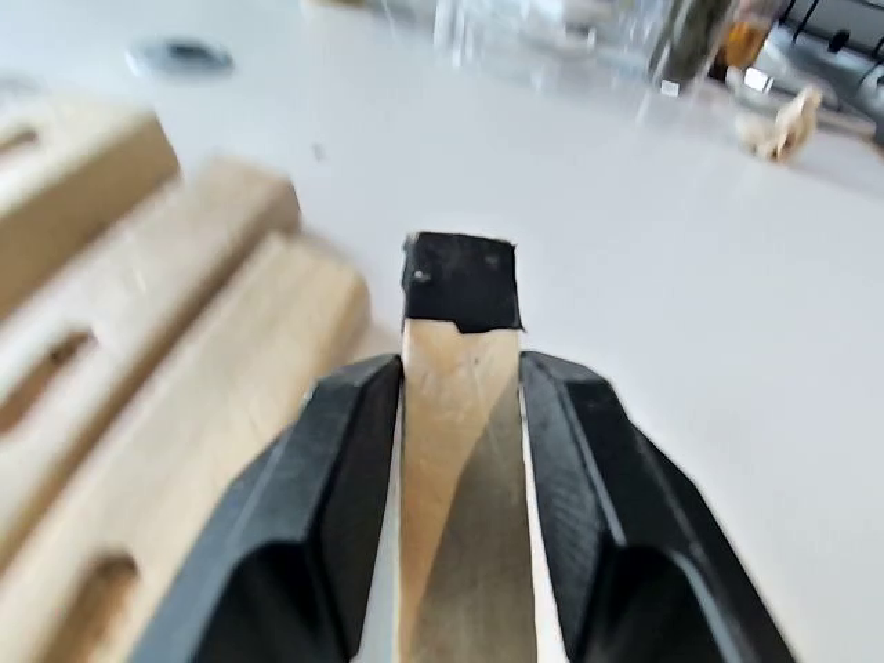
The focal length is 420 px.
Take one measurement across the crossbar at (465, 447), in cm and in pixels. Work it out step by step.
Real size ≈ 2.7 cm
Endpoints: (404, 447), (521, 447)
Size in the image = 521 - 404 = 117 px
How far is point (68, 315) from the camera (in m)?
0.11
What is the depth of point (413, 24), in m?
0.46
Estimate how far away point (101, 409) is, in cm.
9.8
